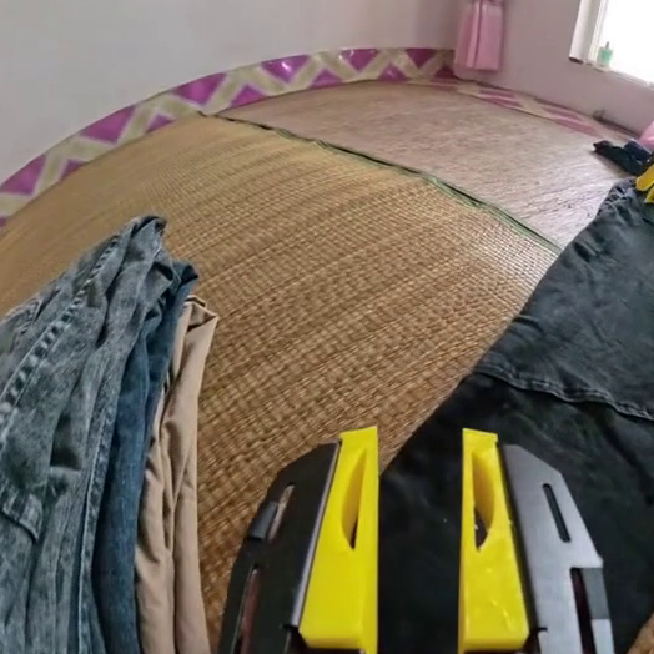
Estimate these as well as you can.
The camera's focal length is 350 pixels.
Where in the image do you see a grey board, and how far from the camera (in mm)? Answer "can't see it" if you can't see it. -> can't see it
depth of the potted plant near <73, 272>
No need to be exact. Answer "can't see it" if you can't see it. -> can't see it
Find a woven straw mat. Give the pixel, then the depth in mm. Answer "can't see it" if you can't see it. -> <342, 256>, 647 mm
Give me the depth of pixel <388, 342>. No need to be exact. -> 482 mm
